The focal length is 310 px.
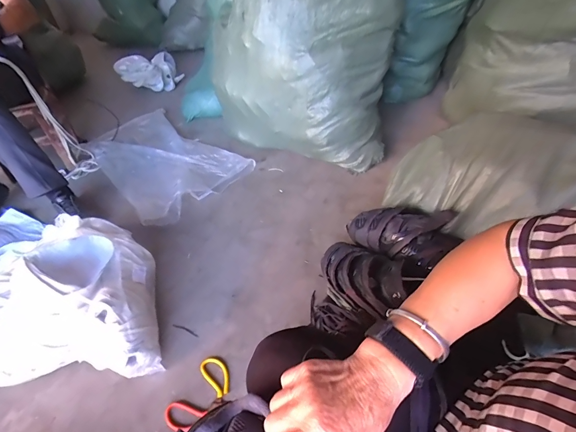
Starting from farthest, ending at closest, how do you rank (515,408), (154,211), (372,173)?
1. (372,173)
2. (154,211)
3. (515,408)

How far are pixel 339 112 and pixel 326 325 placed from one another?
0.83m

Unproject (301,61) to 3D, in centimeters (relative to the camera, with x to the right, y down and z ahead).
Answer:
(4.9, -56.4, 113.7)

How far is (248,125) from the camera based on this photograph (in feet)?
4.56

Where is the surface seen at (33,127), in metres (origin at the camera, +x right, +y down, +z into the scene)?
(-1.081, -0.378, 1.323)

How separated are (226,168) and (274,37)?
0.58 meters

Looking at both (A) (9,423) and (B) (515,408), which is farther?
(A) (9,423)

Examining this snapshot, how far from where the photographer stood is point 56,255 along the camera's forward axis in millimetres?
790

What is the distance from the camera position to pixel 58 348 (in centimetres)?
72.6

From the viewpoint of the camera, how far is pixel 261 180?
1388mm

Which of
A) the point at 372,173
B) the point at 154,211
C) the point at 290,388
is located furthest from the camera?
the point at 372,173

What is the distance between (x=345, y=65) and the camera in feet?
4.05

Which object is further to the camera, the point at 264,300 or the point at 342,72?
the point at 342,72

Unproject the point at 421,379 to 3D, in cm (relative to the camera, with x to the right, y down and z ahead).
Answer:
(12.1, 14.9, 28.4)

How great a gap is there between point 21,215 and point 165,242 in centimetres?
60.3

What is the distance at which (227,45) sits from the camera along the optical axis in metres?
1.16

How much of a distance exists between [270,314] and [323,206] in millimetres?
525

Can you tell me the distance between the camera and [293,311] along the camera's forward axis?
905 millimetres

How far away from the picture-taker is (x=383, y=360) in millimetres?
288

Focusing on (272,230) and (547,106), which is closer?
(272,230)

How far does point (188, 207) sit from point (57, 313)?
0.59m

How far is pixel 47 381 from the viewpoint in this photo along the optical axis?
2.567 feet

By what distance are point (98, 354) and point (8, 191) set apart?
100.1 cm
